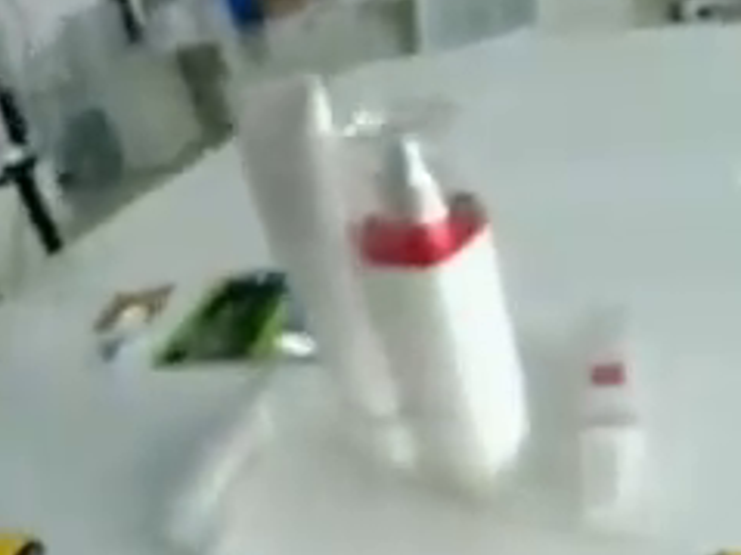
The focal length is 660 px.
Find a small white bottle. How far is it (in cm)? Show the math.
Location: (432, 283)
Edge pixels: (378, 328), (504, 297)
Apparent span = sqrt((504 - 378)**2 + (328 - 297)**2) = 130 px
Actual span ~ 4.8 cm
Depth = focal length * actual span / apparent span = 660 * 4.8 / 130 = 24.4 cm
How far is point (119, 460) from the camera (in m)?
0.36
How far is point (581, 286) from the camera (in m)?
0.39
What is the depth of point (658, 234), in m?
0.42
